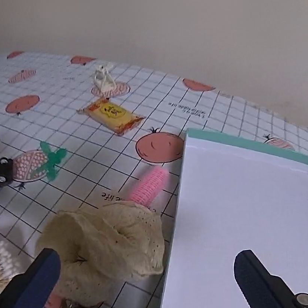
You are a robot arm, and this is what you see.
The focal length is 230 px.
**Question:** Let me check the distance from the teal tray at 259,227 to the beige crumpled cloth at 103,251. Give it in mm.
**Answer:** 184 mm

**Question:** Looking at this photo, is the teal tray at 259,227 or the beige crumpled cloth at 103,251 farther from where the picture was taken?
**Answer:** the teal tray

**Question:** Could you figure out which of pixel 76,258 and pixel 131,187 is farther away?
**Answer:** pixel 131,187

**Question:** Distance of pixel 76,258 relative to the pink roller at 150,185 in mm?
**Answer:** 111 mm

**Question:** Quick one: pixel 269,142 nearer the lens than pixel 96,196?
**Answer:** nope

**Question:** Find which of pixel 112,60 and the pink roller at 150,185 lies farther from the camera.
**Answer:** pixel 112,60

